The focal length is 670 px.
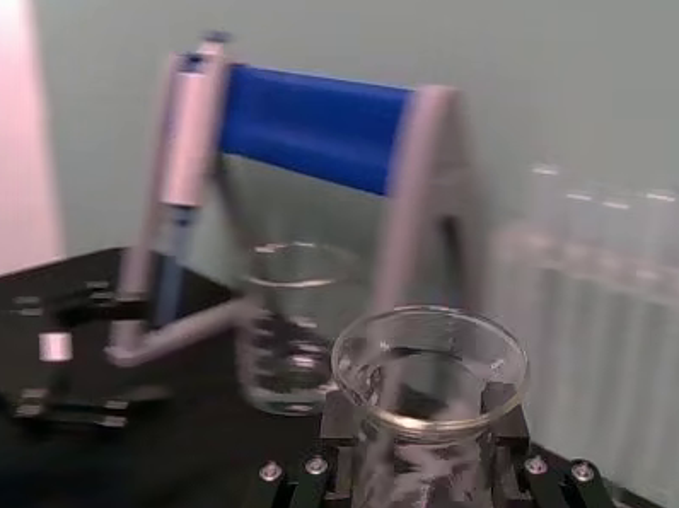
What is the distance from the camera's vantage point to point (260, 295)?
20.29 inches

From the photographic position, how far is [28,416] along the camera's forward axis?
367 mm

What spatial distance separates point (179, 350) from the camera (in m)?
0.65

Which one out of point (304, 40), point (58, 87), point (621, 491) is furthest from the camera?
point (58, 87)

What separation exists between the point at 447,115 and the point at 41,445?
37.9cm

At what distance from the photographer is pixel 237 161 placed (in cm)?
70.3

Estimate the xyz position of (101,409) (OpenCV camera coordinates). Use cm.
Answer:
(-12.8, 8.4, 38.0)

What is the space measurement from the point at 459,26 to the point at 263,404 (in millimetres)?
331

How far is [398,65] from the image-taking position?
0.52 m

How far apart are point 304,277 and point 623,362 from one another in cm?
26.6

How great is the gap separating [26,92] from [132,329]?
1.930 feet

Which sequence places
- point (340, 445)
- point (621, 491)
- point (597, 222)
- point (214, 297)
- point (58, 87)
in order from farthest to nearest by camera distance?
point (58, 87), point (214, 297), point (621, 491), point (597, 222), point (340, 445)

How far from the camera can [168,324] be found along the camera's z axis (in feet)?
2.27

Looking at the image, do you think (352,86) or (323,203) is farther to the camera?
(323,203)

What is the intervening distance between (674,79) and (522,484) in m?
0.32

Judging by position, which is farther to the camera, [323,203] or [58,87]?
[58,87]

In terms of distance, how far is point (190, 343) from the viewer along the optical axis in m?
0.66

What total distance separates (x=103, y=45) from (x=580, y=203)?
2.278 feet

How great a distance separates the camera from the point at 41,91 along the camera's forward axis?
104.4 cm

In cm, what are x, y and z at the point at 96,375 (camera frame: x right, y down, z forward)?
(-20.9, 10.5, 60.7)

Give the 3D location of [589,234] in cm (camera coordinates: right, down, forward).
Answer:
(14.6, -1.1, 38.2)

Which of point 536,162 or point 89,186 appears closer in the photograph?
point 536,162

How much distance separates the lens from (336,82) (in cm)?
45.2
